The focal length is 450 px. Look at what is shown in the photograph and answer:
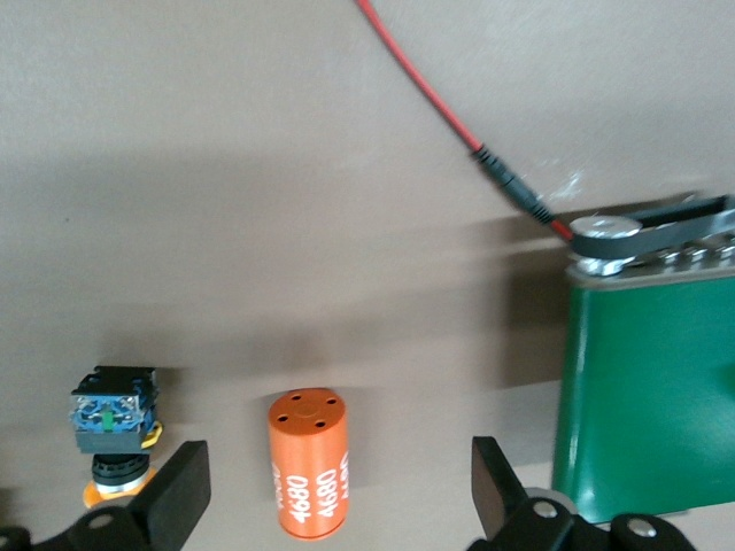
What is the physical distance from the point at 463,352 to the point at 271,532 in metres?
0.191

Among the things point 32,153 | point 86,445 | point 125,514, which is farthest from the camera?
point 86,445

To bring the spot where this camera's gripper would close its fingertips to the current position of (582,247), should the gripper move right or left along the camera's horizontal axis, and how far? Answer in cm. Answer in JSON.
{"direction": "right", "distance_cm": 10.4}

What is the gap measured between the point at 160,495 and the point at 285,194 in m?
0.154

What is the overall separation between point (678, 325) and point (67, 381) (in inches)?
12.92

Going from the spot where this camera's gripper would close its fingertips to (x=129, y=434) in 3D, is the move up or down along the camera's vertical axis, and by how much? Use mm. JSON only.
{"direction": "down", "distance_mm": 22}

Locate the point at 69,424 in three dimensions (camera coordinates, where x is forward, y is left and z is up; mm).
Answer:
(266, 182, -87)

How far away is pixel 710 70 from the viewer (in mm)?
236

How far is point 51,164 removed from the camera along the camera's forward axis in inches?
8.35

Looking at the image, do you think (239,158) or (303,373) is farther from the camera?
(303,373)

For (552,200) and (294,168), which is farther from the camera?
(552,200)

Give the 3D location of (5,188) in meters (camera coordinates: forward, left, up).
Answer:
(0.213, 0.177, 0.044)

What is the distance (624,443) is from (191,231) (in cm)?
25.5

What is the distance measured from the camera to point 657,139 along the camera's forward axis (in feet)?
0.809

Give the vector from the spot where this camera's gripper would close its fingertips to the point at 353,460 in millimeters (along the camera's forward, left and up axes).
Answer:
(140, 2, -61)

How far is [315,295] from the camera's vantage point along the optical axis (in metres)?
0.255

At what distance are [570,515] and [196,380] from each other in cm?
22.2

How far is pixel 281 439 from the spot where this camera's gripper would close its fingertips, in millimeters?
93

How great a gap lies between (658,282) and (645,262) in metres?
0.011

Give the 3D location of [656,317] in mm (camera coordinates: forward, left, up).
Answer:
(208, -135, -17)

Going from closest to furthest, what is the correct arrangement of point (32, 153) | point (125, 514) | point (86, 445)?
point (125, 514), point (32, 153), point (86, 445)

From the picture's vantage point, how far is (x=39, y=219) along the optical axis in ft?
0.724

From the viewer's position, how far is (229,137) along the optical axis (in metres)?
0.218

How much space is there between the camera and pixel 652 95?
9.34 inches

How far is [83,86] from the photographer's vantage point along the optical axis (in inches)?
7.96

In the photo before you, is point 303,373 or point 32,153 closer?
point 32,153

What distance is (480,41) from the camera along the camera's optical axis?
0.217m
